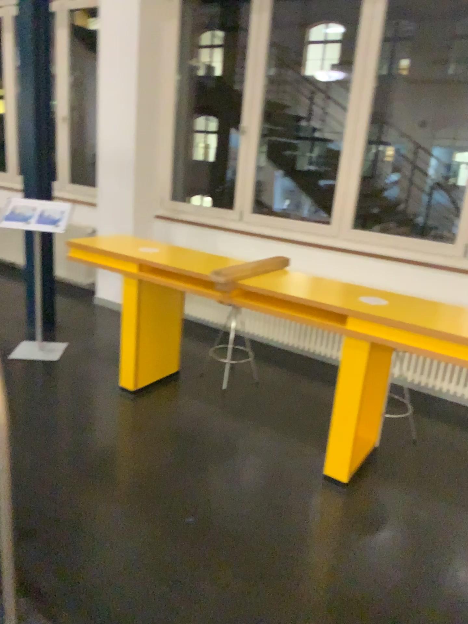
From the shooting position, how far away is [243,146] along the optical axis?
4180 millimetres

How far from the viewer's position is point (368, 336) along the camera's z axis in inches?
88.3

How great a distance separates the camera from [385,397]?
10.6 ft

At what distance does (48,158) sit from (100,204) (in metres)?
0.86

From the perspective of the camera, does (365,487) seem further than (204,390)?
No

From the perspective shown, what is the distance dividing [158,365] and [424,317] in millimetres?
1746

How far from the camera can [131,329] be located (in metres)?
3.09

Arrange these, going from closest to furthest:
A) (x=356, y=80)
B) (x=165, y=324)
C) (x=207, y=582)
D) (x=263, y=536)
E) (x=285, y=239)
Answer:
(x=207, y=582)
(x=263, y=536)
(x=165, y=324)
(x=356, y=80)
(x=285, y=239)

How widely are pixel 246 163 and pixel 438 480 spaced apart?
2.76 m

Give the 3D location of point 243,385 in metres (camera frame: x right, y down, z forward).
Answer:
(0.07, 0.55, 3.48)

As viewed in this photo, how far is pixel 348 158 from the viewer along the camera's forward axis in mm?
3701

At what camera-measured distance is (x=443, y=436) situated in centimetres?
306

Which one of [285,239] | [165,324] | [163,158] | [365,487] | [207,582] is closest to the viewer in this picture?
[207,582]

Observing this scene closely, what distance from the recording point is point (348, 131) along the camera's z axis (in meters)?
3.66

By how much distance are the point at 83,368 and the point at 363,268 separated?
2.12 m

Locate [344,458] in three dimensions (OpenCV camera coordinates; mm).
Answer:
(532, 737, 2453)

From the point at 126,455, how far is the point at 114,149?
2894 mm

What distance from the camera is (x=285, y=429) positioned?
295 centimetres

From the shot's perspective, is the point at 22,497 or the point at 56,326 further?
the point at 56,326

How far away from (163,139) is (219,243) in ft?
3.53

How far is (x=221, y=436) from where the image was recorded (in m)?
2.82

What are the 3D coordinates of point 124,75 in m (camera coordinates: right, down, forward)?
(-0.91, -1.92, 4.27)

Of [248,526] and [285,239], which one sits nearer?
[248,526]
